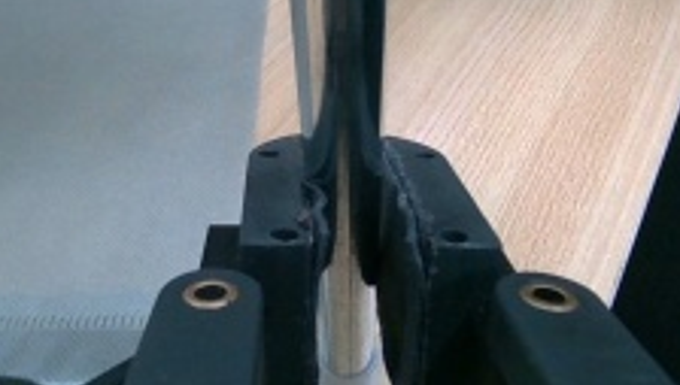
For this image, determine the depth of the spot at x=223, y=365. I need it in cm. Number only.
6.2
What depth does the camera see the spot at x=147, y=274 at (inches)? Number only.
6.8
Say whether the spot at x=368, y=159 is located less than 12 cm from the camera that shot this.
Yes.
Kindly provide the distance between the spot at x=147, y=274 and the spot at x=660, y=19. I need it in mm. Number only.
193
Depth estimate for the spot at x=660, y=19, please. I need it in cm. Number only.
23.7
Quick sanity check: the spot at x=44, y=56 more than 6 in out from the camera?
Yes.
